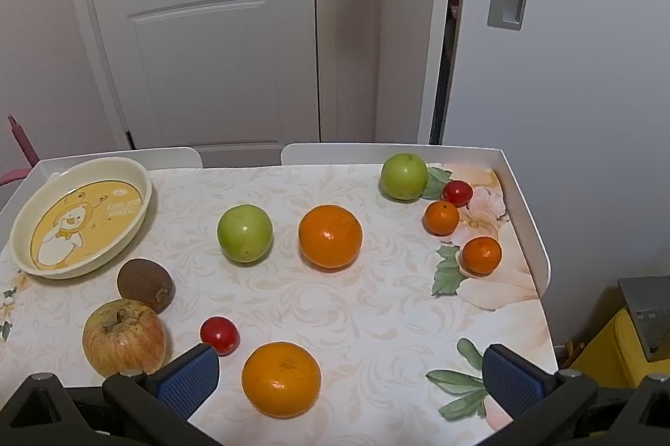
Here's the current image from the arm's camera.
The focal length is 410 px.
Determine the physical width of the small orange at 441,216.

0.04 m.

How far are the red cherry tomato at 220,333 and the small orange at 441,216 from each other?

0.25 m.

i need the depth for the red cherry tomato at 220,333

0.32 m.

